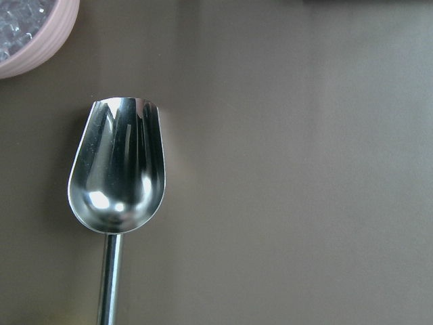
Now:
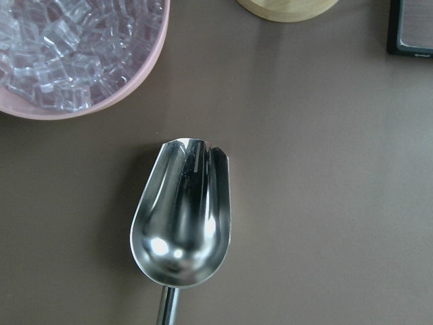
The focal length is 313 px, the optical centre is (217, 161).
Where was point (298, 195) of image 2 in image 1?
[235, 140]
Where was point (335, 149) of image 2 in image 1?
[265, 92]
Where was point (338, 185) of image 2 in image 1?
[273, 126]
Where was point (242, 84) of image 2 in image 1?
[169, 39]
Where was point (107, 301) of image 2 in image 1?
[63, 265]
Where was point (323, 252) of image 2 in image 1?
[266, 192]
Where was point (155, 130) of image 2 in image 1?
[89, 93]
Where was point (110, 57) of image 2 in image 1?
[26, 18]
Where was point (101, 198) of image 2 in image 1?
[45, 165]
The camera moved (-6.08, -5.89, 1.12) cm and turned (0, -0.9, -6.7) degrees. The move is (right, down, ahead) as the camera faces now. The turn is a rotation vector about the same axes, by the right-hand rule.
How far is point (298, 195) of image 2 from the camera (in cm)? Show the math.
Same point in image 1: (235, 140)
Lens distortion: small
With the camera's turn undone = (235, 140) rotated by (0, 0.9, 6.7) degrees = (242, 143)
Shift in x = 242 − 298 = -56 px
Pixels from centre = 242 − 217 = 25 px
Depth = (focal length × move right − pixels from centre × move ahead) / shift = (313 × (-6.08) − 25 × 1.12) / (-56) = (-1903.04 − 28) / (-56) = -1931.04 / (-56) = 34.5 cm
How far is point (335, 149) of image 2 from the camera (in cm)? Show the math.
Same point in image 1: (265, 92)
Lens distortion: small
With the camera's turn undone = (265, 92) rotated by (0, 0.9, 6.7) degrees = (278, 98)
Shift in x = 278 − 335 = -57 px
Pixels from centre = 278 − 217 = 61 px
Depth = (focal length × move right − pixels from centre × move ahead) / shift = (313 × (-6.08) − 61 × 1.12) / (-57) = (-1903.04 − 68.32) / (-57) = -1971.36 / (-57) = 34.6 cm
